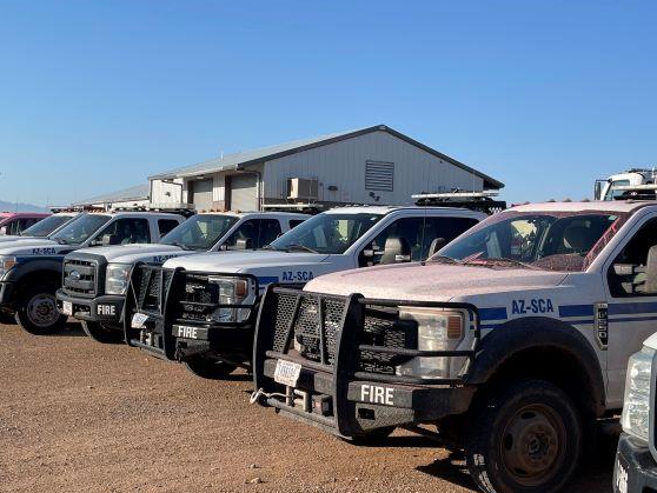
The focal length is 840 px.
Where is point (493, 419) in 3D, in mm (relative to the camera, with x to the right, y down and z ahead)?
(1008, 1055, 5108)

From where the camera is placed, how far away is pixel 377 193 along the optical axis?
34.6 m

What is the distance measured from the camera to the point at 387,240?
8709 mm

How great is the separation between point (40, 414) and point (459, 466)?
384 centimetres

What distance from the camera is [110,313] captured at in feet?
34.6

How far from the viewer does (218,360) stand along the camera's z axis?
28.1 ft

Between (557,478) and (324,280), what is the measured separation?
2.08 metres

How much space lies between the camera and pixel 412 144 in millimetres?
35093

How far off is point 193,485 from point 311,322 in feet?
4.45

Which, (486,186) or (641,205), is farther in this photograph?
(486,186)

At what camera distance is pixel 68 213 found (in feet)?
55.8

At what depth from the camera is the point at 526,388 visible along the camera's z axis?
5.24 m

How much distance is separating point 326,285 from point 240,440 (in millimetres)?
1683

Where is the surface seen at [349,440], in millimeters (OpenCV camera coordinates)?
(144, 1356, 5831)

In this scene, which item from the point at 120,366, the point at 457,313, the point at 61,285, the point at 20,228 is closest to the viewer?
the point at 457,313

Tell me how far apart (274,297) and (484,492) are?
6.70 ft

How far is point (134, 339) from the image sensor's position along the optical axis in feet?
28.1

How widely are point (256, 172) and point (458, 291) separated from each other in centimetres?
2702

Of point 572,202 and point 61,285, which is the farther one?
point 61,285

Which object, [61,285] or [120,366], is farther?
[61,285]

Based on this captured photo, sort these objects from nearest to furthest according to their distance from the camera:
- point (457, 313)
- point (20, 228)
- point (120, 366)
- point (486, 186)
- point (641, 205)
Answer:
point (457, 313) → point (641, 205) → point (120, 366) → point (20, 228) → point (486, 186)

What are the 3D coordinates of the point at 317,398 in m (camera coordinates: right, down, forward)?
(-0.07, 0.98, 5.40)

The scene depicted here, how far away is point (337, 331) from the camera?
5409 mm
